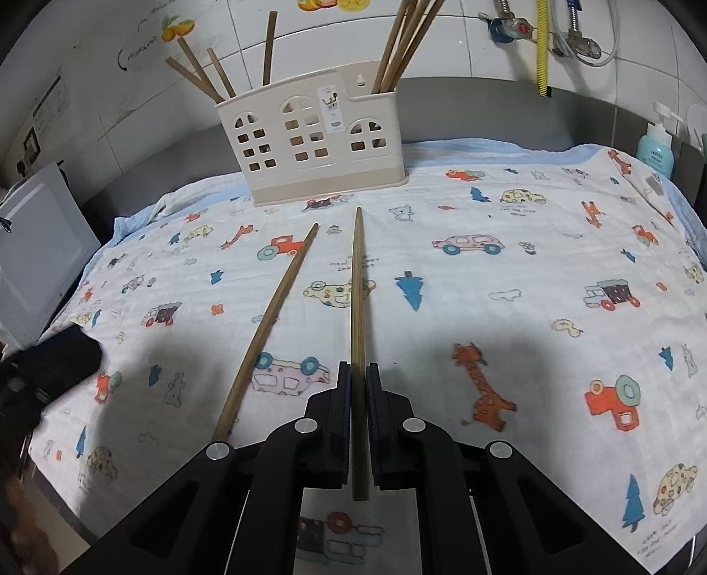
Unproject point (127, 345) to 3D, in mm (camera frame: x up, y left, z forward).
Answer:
(-52, 215, 201)

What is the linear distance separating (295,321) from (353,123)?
20.3cm

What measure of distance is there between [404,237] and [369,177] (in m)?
0.109

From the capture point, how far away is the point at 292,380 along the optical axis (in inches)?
6.02

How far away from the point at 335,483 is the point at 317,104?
29.3 centimetres

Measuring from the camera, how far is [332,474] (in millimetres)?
63

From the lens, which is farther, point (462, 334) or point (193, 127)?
point (193, 127)

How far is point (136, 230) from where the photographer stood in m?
0.423

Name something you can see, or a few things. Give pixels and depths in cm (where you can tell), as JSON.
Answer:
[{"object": "printed cloth", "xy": [539, 264], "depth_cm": 17.8}, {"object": "soap bottle", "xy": [657, 146]}, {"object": "beige holder", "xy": [309, 144], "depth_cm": 27.0}, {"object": "white appliance", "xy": [29, 245]}]

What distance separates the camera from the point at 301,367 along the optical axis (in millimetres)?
158

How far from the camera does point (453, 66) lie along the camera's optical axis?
306mm

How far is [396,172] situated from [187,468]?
31.1 centimetres

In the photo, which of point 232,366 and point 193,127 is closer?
point 232,366

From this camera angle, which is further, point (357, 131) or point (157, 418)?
point (357, 131)

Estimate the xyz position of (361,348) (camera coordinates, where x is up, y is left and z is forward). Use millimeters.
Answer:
(-31, -4, 142)

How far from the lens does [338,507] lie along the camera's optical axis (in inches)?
3.87

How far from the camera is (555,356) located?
0.127 metres

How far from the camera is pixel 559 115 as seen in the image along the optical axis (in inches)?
12.18
